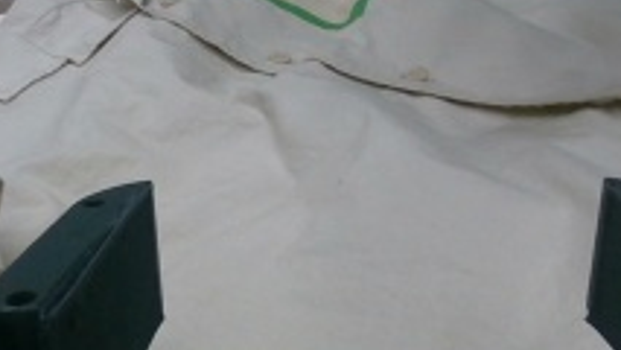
For this image, determine the depth of the surface at (202, 307). Answer: approximately 18.8 centimetres
Next: the cloth at (365, 304) or the surface at (252, 42), which is closer to the camera? Answer: the cloth at (365, 304)
What's the distance from my viewpoint to the surface at (365, 83)? Answer: approximately 30.2 centimetres
When you look at this photo, can you tell me which of the two, the surface at (534, 118) or the surface at (333, 333), is positioned farther away from the camera that took it? Answer: the surface at (534, 118)
From where this photo was taken, how far away is the surface at (97, 126)? Answer: approximately 29.1 centimetres
